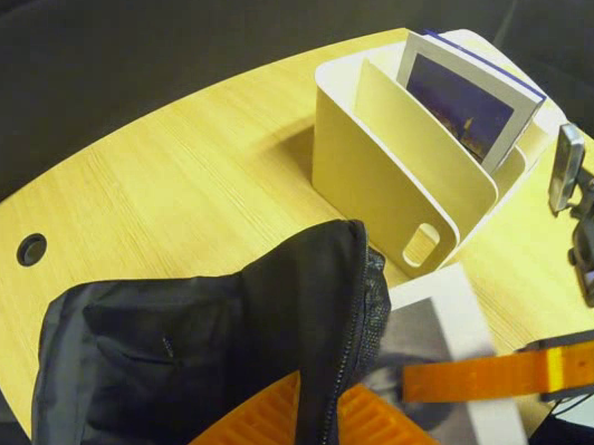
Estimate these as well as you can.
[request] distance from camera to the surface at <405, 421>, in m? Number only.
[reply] 0.09
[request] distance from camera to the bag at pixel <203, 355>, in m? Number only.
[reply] 0.31
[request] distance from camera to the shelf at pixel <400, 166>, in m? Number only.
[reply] 0.31
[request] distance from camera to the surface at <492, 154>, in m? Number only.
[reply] 0.33
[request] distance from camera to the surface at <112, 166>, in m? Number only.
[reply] 0.50
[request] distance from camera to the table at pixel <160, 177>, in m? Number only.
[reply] 0.48
